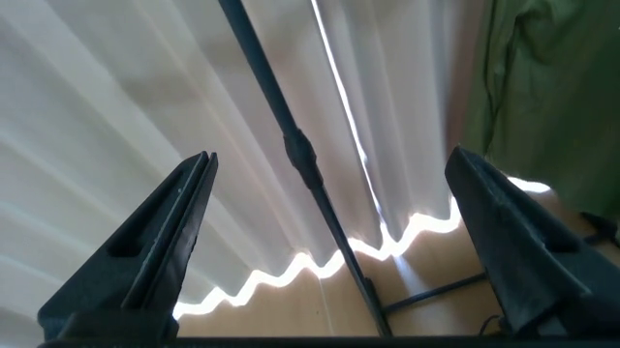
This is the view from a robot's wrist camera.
Operator: Depth reading at point (82, 161)? Reply in plain English.
Robot: That's 25.3 inches.
Operator: Judge whether point (18, 332) lies more than 20 inches away from the camera. (Y/N)
Robot: Y
Operator: Length of the straight line joining point (205, 238) and point (18, 332)? Reply in plain English.
Robot: Close to 31.7 inches.
